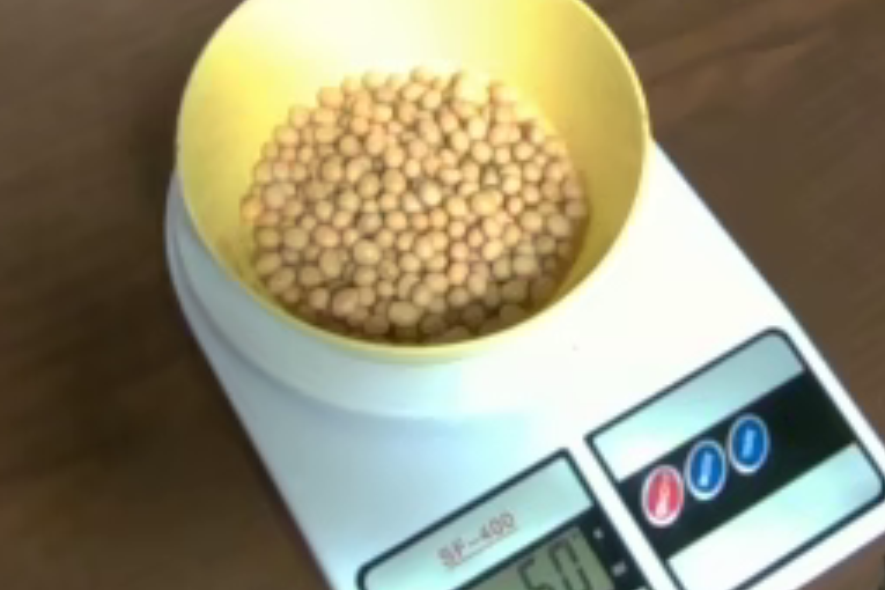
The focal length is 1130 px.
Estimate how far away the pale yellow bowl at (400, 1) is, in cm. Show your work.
Physical size ≈ 11.7 cm
Edges: (238, 9), (583, 277)
Apparent size = √((583 − 238)² + (277 − 9)²) = 437 px
Depth = focal length × physical size / apparent size = 1130 × 11.7 / 437 = 30.3 cm
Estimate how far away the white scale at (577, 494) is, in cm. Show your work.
Physical size ≈ 15.2 cm
Edges: (291, 510), (735, 244)
Apparent size = √((735 − 291)² + (510 − 244)²) = 518 px
Depth = focal length × physical size / apparent size = 1130 × 15.2 / 518 = 33.2 cm
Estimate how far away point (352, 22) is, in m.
0.323
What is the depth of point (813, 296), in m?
0.352
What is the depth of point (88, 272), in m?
0.365
